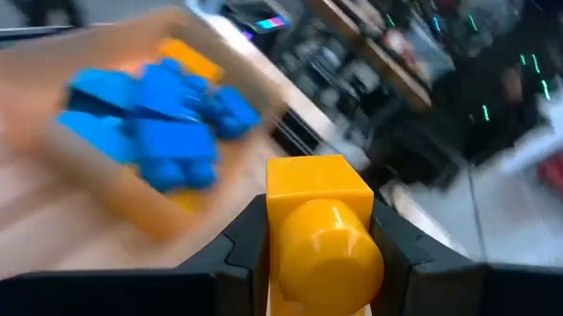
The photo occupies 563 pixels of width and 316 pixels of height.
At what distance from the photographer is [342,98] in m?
2.599

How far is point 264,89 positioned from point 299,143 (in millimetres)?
96

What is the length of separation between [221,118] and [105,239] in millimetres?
181

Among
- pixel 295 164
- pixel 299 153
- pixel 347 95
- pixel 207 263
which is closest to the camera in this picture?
pixel 207 263

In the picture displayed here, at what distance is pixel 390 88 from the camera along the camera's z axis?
1340 millimetres

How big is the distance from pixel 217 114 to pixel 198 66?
0.059m

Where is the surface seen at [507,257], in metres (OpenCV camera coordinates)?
(2.237, 0.981, 2.905)

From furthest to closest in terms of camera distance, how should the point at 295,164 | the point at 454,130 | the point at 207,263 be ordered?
the point at 454,130 → the point at 295,164 → the point at 207,263

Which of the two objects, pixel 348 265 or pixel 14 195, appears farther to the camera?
pixel 14 195

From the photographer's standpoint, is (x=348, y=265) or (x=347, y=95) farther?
(x=347, y=95)

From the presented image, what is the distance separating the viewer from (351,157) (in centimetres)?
50.7

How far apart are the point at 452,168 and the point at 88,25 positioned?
44.2cm

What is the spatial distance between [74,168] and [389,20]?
1659 millimetres

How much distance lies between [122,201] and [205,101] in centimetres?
13.1

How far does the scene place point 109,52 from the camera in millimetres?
302

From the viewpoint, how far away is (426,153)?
0.359m

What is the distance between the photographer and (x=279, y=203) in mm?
89

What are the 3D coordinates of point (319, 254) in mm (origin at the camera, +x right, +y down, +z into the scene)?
(10, 24, 75)

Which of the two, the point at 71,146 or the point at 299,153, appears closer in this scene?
the point at 71,146

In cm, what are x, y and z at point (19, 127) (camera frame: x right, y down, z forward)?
(-19.7, -2.3, 22.7)

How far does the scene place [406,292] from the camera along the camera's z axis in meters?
0.064

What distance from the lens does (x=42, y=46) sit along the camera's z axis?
0.231 meters

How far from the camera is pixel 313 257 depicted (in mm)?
75
